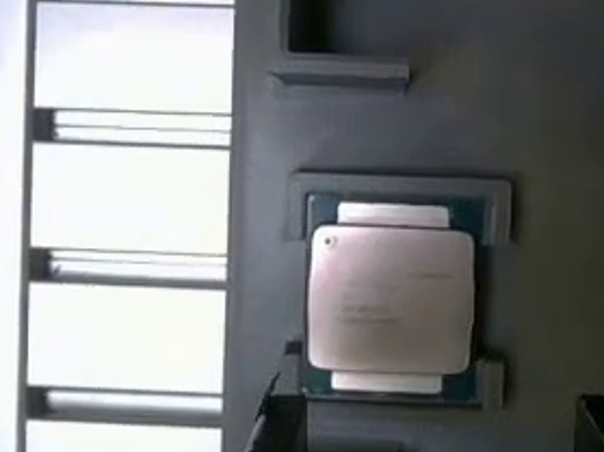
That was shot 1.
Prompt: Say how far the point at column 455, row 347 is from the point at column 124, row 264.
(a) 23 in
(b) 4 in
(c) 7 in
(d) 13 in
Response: (b) 4 in

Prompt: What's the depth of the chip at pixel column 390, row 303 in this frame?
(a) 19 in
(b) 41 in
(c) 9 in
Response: (c) 9 in

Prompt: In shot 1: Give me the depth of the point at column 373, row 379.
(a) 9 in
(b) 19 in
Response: (a) 9 in

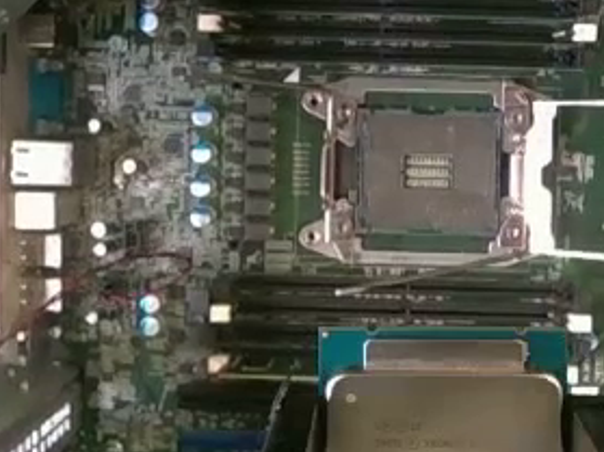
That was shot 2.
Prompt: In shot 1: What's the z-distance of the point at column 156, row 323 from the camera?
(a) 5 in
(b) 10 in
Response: (b) 10 in

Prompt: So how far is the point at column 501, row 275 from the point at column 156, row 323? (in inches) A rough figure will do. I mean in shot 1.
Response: 4 in.

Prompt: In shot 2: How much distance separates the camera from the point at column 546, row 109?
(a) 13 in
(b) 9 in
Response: (a) 13 in

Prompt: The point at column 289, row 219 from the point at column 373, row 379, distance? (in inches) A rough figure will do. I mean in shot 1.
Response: 2 in.

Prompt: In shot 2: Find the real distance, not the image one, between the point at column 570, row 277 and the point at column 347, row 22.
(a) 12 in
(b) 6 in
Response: (b) 6 in

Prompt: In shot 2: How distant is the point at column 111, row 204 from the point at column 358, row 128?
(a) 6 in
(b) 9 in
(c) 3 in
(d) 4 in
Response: (d) 4 in

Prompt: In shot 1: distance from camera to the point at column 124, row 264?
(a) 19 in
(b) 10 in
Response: (b) 10 in

